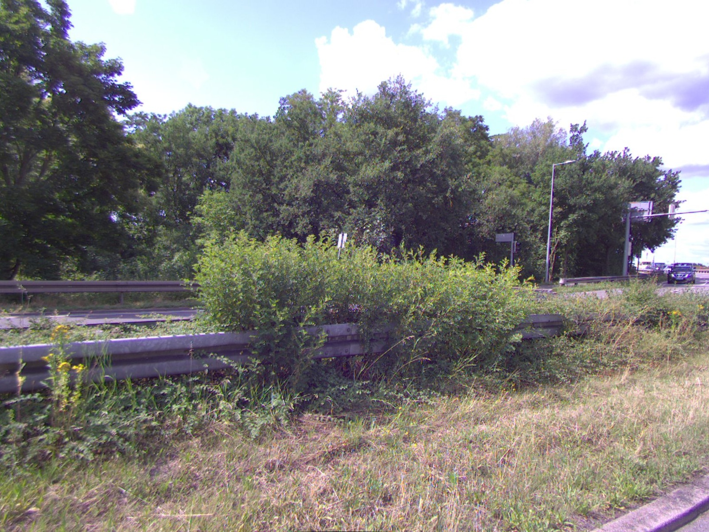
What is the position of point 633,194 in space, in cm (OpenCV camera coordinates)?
(2627, -646, 4191)

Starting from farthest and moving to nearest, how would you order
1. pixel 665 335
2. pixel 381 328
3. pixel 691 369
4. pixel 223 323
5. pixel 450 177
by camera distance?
pixel 450 177, pixel 665 335, pixel 691 369, pixel 381 328, pixel 223 323

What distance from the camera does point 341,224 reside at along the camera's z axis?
20.3m

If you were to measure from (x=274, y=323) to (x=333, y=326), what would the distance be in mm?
643

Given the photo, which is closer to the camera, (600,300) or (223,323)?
(223,323)

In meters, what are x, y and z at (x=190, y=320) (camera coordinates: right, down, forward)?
(-1.45, 0.47, 3.82)

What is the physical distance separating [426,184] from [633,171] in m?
30.4

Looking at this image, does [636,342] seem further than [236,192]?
No

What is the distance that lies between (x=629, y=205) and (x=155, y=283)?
36.7m

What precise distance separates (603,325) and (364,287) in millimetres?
4024

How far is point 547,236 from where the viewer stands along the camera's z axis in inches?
1422

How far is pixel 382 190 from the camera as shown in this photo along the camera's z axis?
72.3 ft

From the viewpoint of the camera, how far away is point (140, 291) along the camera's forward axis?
1422 cm

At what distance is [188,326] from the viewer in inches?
145

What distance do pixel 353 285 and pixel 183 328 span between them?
1.60 meters

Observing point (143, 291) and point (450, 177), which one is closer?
point (143, 291)

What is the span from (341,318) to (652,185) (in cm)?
4822

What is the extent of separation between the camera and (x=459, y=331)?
4676 millimetres

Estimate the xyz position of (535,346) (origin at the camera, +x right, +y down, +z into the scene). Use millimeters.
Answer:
(2232, 960, 5429)

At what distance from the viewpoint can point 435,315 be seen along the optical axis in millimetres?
4343

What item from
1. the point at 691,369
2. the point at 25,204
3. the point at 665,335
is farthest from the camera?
the point at 25,204

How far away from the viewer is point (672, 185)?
2005 inches

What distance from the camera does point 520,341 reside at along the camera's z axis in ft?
17.9
